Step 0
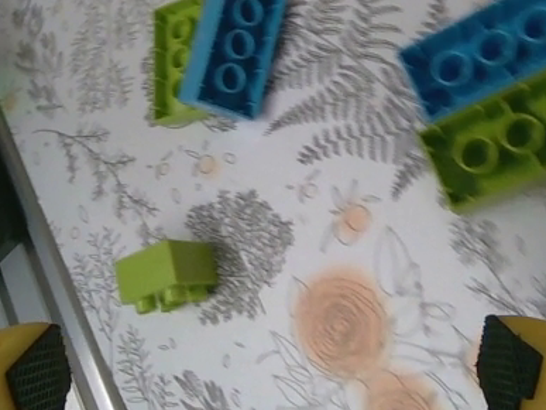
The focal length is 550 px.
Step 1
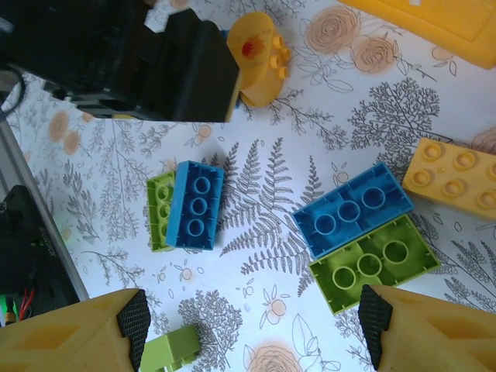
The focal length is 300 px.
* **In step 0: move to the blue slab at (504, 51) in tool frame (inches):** 3 right; 1 up; 5 forward
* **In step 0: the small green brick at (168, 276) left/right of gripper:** left
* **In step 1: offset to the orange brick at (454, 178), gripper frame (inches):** 4 right; 0 up; 3 forward
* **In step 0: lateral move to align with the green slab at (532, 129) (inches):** 4 right
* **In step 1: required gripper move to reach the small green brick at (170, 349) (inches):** 2 left; 5 down; 3 forward
